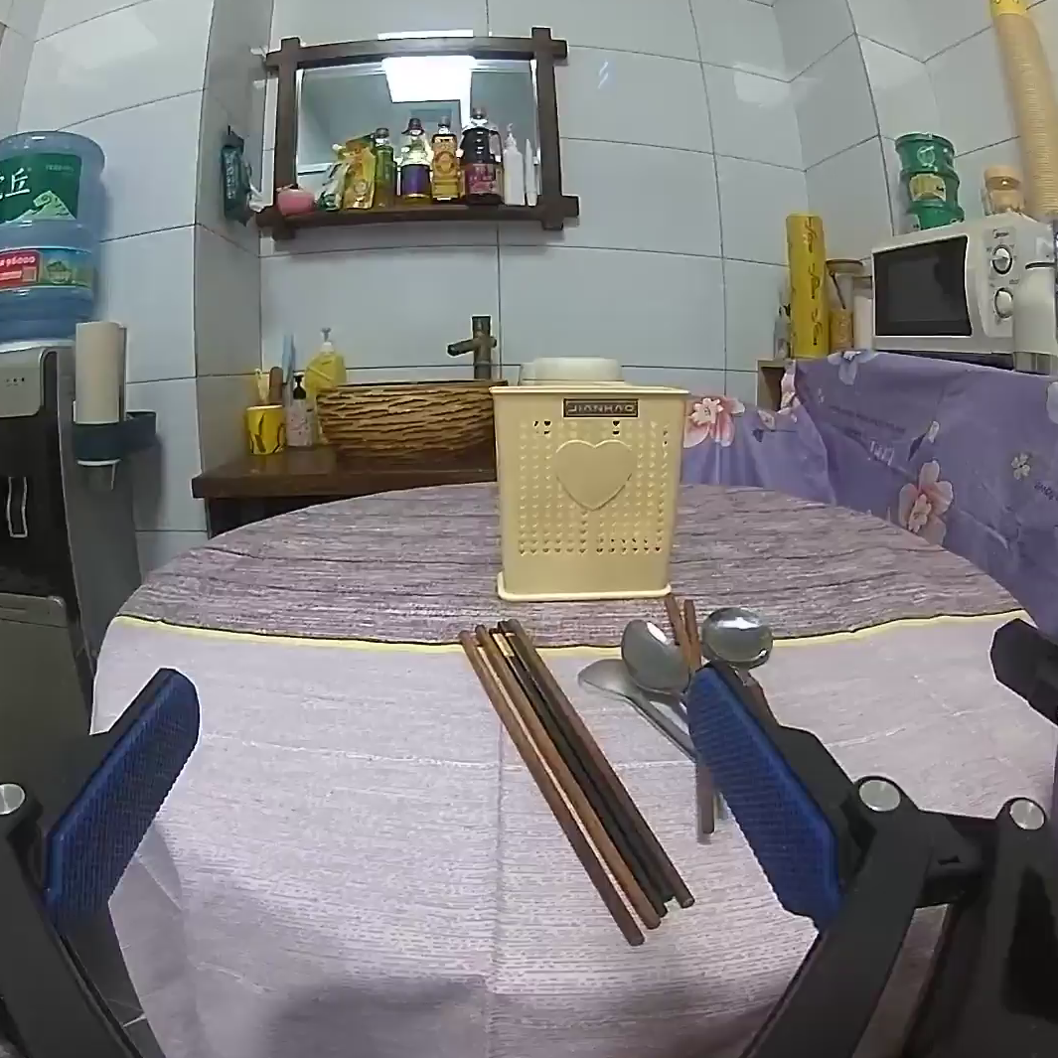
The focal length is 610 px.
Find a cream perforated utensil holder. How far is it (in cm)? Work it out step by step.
Location: (588, 493)
Edges: (499, 492), (677, 488)
Apparent size = √((677 − 499)² + (492 − 488)²) = 178 px
Real size ≈ 13.0 cm
Distance from the camera = focal length × real size ÷ apparent size = 610 × 13.0 ÷ 178 = 44.6 cm
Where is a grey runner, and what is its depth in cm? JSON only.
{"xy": [343, 565], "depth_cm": 53.1}
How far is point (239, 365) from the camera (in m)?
1.29
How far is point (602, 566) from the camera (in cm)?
43.6
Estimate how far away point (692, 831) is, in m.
0.20
